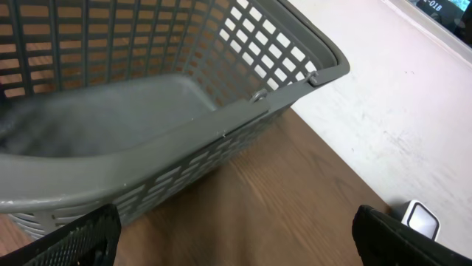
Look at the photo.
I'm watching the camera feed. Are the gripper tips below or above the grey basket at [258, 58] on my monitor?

Below.

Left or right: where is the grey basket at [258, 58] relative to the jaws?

Right.

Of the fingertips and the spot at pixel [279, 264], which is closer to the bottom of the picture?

The spot at pixel [279, 264].

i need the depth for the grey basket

42.3 cm.

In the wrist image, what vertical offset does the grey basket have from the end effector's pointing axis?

Up 0.5 cm.

